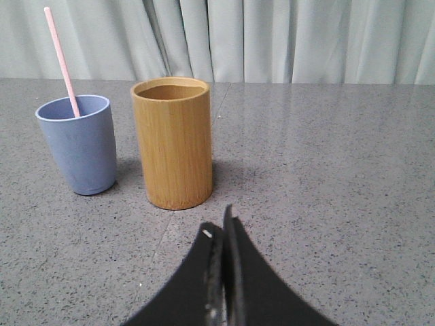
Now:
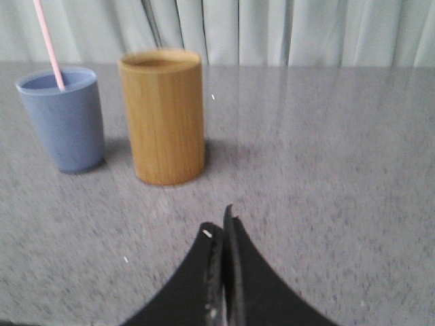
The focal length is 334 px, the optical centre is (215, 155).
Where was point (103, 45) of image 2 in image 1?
[112, 62]
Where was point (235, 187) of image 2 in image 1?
[242, 211]
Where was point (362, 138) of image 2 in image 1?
[364, 161]
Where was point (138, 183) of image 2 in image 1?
[150, 207]
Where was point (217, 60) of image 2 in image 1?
[223, 77]
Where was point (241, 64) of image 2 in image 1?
[246, 81]
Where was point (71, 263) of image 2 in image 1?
[89, 288]
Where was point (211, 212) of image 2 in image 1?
hidden
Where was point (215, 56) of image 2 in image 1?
[221, 74]
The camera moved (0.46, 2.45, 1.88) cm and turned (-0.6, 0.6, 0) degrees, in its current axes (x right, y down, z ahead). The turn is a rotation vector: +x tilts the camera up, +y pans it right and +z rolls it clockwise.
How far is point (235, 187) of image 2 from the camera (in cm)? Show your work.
In image 1: (242, 211)
Lens distortion: small
Corrected for the turn = (242, 211) rotated by (0.6, -0.6, 0) degrees = (238, 207)
Shift in y = 207 - 187 = 20 px
Pixels from centre = 207 - 155 = 52 px
Depth = (focal length · move down - pixels from centre · move ahead) / shift = (334 · 2.45 - 52 · 1.88) / 20 = (818.3 - 97.76) / 20 = 720.54 / 20 = 36.0 cm
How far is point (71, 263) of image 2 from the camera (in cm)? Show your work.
In image 1: (89, 288)
Lens distortion: small
Corrected for the turn = (89, 288) rotated by (0.6, -0.6, 0) degrees = (86, 284)
Shift in y = 284 - 263 = 21 px
Pixels from centre = 284 - 155 = 129 px
Depth = (focal length · move down - pixels from centre · move ahead) / shift = (334 · 2.45 - 129 · 1.88) / 21 = (818.3 - 242.52) / 21 = 575.78 / 21 = 27.4 cm
